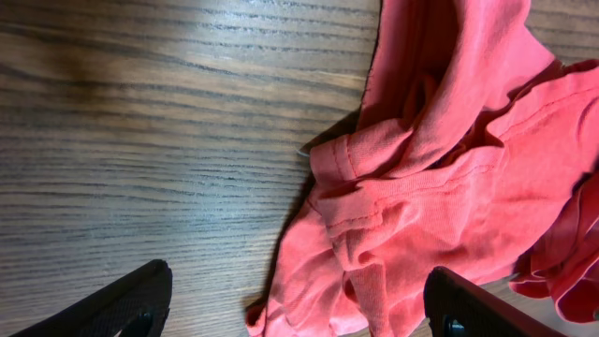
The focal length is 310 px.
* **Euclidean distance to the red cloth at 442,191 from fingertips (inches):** 3
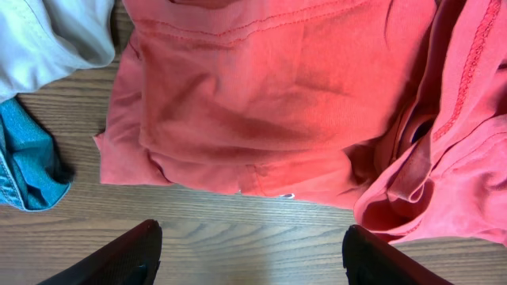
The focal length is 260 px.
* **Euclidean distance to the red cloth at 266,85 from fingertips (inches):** 4
